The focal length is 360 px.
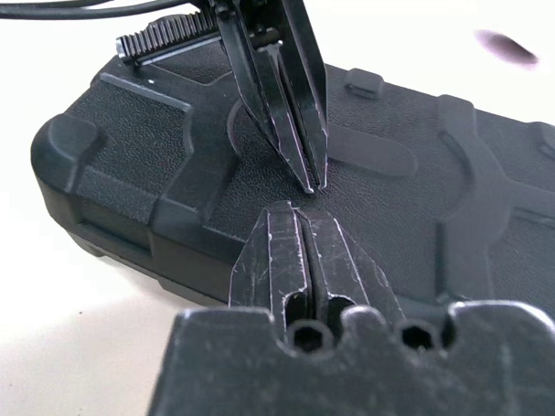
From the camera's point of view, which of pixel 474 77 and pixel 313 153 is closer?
pixel 313 153

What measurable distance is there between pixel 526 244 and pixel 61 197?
0.183 meters

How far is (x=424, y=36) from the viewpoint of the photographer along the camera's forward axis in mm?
348

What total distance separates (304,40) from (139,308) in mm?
131

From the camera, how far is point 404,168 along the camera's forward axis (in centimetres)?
16.7

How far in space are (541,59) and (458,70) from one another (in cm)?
10.1

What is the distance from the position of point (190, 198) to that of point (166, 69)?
72 millimetres

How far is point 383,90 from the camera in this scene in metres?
0.193

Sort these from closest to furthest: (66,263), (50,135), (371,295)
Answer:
(371,295) → (50,135) → (66,263)

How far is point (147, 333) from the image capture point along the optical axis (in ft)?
0.507

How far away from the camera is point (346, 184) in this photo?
0.488 feet

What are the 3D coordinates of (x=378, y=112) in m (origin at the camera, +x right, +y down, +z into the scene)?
(0.050, -0.048, 0.183)

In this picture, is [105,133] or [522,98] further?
[522,98]

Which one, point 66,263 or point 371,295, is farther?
point 66,263

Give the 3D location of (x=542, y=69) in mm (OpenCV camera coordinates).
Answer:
(247, -130, 340)

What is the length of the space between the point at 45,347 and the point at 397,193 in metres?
0.159

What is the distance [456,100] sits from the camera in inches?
7.74

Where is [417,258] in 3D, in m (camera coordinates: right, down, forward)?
(0.052, 0.019, 0.136)

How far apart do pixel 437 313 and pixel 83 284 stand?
0.147m

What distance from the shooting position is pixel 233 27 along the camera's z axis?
128 mm

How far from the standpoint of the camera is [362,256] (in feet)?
0.244

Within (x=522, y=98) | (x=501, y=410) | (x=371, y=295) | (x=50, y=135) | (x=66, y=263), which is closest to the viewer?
(x=501, y=410)

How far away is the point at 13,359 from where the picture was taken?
14.0cm
